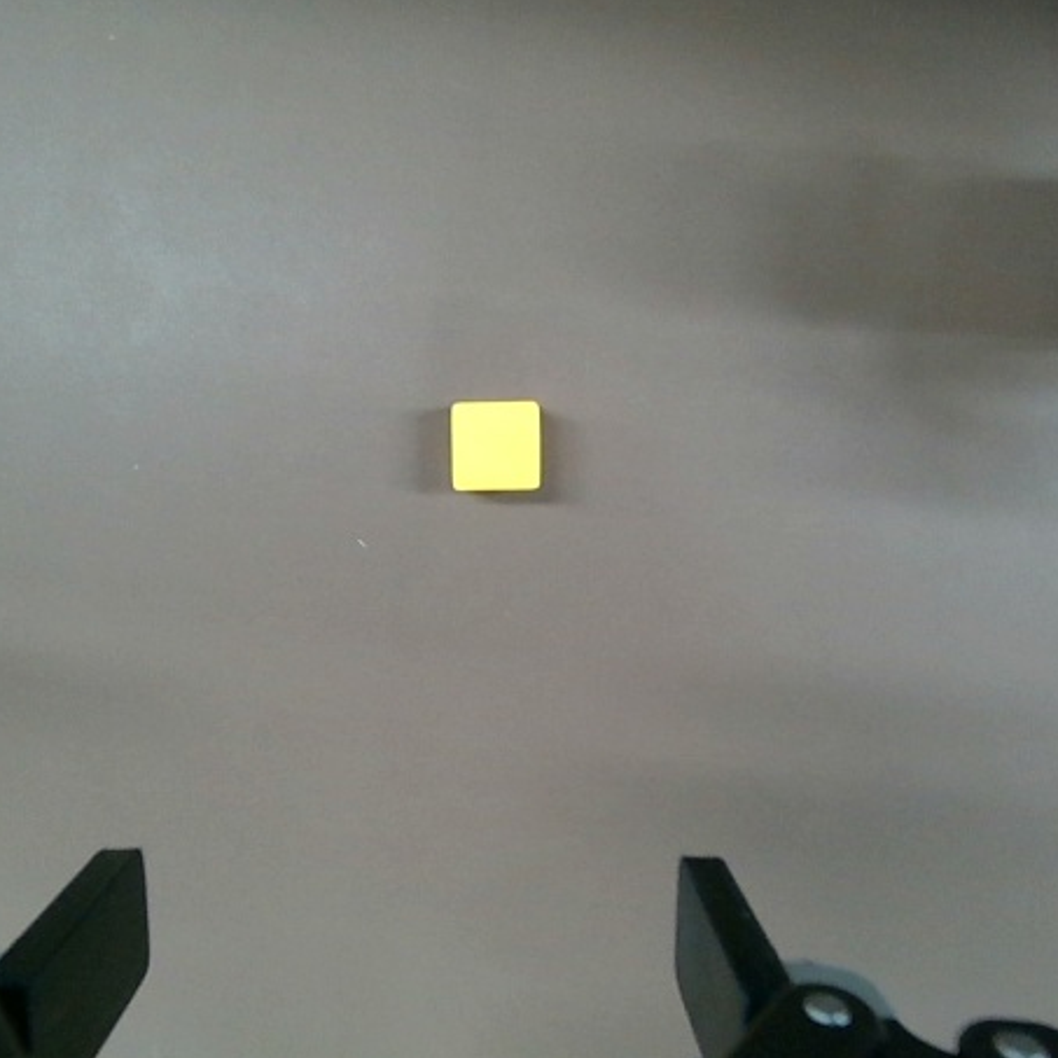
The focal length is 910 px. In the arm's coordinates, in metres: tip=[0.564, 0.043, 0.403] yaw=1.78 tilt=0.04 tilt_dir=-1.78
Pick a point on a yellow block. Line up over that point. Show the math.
Yellow block: pixel (498, 435)
Going straight down, the gripper lands at: (482, 581)
Error right in the picture: about 0.011 m
Error up in the picture: about 0.089 m
Picture right, in the arm's axes = (cos(yaw), sin(yaw)) = (cos(1.78), sin(1.78)) = (-0.208, 0.978)
Picture up, in the arm's axes = (-sin(yaw), cos(yaw)) = (-0.978, -0.208)
Move = error right * picture right + error up * picture up = 0.011 * (-0.208, 0.978) + 0.089 * (-0.978, -0.208) = (-0.089, -0.008) m
Target = tip + move = (0.564, 0.043) + (-0.089, -0.008) = (0.475, 0.035) m
Length of the move = sqrt((-0.089)^2 + (-0.008)^2) = 0.089 m
Lined up before moving (within 0.02 m)? 0.089 >= 0.02, so no
